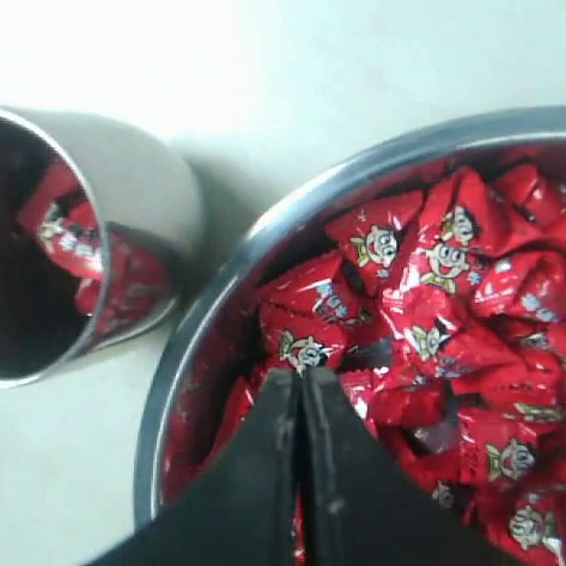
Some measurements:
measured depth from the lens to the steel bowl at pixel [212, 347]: 0.18 metres.
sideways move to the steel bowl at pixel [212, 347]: Left: 0.03 metres.
